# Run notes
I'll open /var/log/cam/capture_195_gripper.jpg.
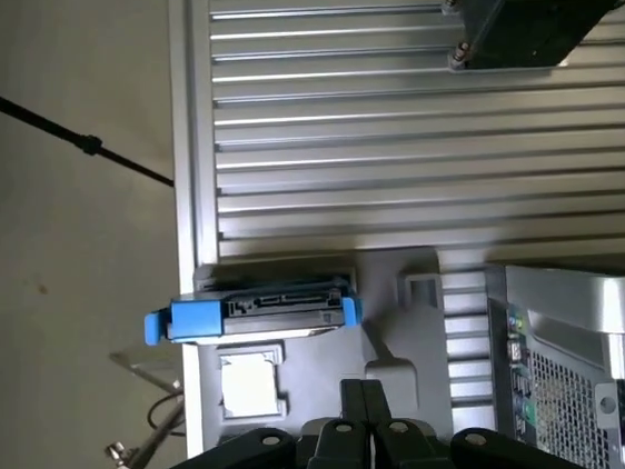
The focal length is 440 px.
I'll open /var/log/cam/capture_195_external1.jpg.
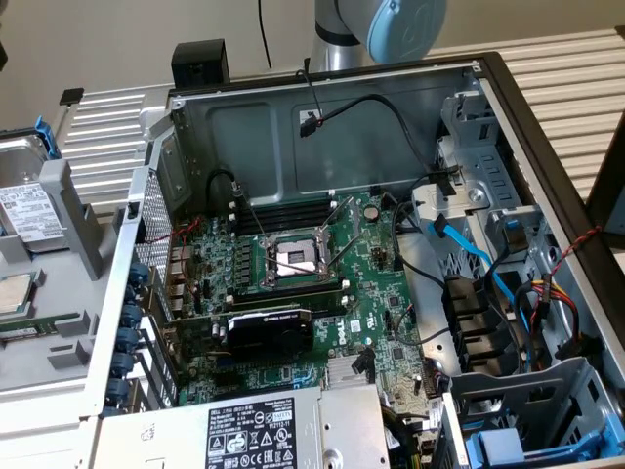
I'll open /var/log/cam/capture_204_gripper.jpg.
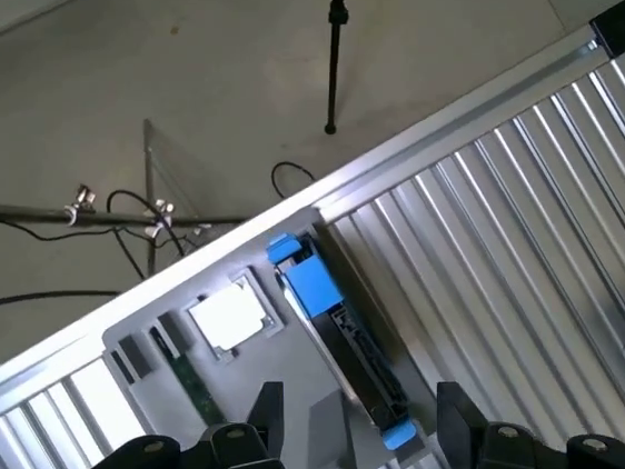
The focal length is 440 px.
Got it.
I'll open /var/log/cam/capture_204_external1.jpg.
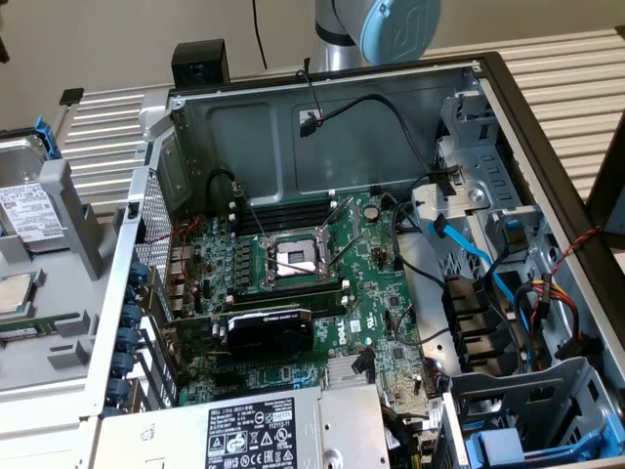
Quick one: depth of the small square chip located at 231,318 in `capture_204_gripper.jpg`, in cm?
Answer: Looks like 35.0 centimetres.
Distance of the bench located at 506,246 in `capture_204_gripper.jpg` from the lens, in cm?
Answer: Roughly 36.6 centimetres from the viewpoint.
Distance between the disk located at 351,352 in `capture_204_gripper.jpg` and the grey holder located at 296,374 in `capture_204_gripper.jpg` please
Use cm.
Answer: Somewhere around 16.2 centimetres.
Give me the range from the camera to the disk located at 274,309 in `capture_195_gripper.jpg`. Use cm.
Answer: Close to 23.7 centimetres.
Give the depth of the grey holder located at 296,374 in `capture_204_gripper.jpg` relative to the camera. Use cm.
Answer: It's 36.1 centimetres away.
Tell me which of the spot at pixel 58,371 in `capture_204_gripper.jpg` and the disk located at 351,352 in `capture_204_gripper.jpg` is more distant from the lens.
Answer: That would be the spot at pixel 58,371 in `capture_204_gripper.jpg`.
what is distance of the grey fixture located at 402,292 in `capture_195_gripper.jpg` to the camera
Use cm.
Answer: The grey fixture located at 402,292 in `capture_195_gripper.jpg` sits about 36.6 centimetres away.
